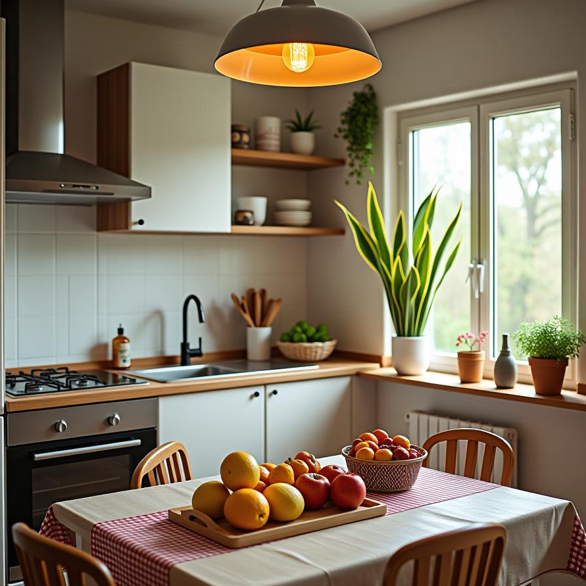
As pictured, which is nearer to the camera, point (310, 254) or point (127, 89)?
point (127, 89)

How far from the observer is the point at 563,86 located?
3458 millimetres

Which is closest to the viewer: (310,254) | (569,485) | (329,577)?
(329,577)

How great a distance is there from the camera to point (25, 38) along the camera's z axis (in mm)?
3494

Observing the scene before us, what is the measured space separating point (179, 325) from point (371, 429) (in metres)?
1.14

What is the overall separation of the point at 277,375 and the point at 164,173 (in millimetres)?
1073

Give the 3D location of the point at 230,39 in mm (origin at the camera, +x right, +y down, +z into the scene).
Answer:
(-151, -613, 1967)

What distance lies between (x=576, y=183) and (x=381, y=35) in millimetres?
1387

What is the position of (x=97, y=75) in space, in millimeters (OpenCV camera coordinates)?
(-944, -1046, 3935)

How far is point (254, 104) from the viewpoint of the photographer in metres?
4.47

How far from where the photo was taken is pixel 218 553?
71.1 inches

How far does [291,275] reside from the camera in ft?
15.4

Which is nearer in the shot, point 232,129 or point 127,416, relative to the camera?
point 127,416

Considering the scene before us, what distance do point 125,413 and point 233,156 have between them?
1.45 metres

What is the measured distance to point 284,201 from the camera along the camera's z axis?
4.41m

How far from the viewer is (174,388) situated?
11.3 ft

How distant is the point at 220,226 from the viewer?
395cm

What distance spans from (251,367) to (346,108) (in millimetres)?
1516

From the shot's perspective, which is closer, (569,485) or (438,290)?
(569,485)

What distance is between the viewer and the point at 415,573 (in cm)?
165

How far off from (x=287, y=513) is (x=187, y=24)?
287cm

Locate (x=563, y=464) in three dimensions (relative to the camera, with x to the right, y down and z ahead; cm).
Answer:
(111, 71, 329)

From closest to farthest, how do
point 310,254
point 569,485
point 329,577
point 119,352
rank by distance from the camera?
point 329,577, point 569,485, point 119,352, point 310,254
